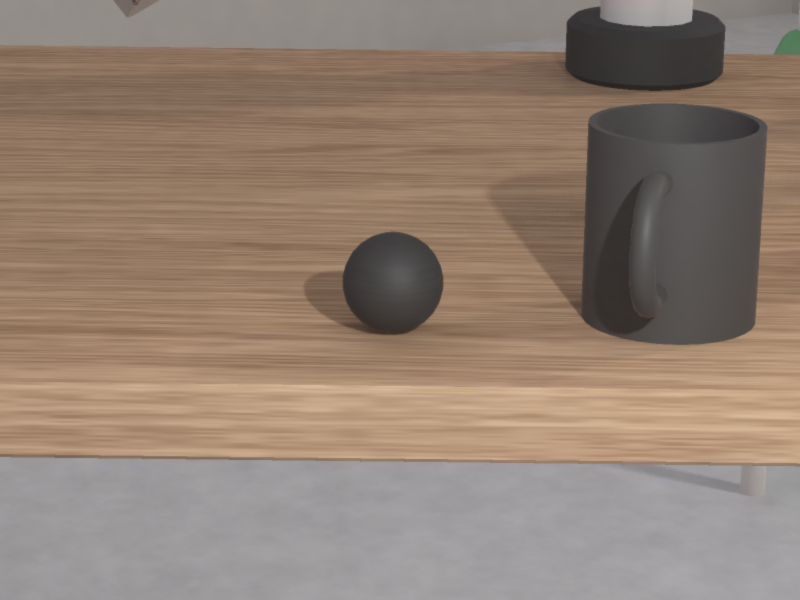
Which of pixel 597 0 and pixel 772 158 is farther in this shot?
pixel 597 0

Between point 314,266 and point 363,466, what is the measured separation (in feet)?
5.50

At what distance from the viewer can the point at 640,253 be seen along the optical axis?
84.6 cm

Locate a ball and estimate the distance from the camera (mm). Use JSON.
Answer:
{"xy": [393, 282], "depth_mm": 879}

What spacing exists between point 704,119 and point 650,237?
104 mm

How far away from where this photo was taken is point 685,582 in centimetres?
235.5

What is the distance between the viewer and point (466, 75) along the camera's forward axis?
1.36m

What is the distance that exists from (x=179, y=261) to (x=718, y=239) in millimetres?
245

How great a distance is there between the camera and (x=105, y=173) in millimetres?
1134

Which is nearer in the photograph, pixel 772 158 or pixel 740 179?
pixel 740 179

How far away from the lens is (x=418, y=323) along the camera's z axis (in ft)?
2.93

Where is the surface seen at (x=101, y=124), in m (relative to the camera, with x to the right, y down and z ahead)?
(-0.161, -0.095, 1.234)

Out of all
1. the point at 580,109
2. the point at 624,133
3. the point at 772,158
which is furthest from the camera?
the point at 580,109

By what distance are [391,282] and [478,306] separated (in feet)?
0.22

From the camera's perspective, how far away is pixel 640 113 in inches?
36.63

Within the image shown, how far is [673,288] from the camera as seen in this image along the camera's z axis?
34.85 inches

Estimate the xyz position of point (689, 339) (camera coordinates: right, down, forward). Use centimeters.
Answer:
(11.3, 1.5, 89.2)

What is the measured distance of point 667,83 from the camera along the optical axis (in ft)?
4.35
